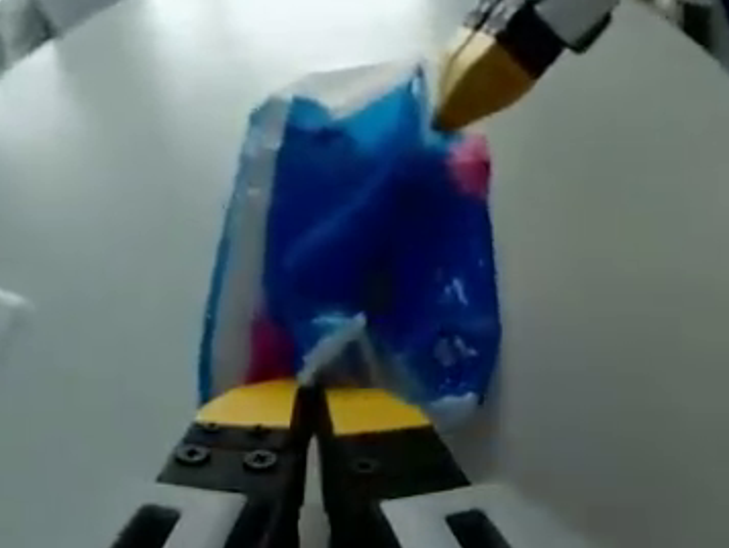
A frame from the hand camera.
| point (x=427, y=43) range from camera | 0.37m |
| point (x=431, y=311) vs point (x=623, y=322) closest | point (x=431, y=311) |
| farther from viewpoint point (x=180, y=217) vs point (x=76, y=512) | point (x=180, y=217) |
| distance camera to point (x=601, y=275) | 0.19m |
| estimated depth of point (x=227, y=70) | 0.38m |
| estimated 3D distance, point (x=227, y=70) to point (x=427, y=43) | 0.20m |
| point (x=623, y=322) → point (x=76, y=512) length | 0.24m |
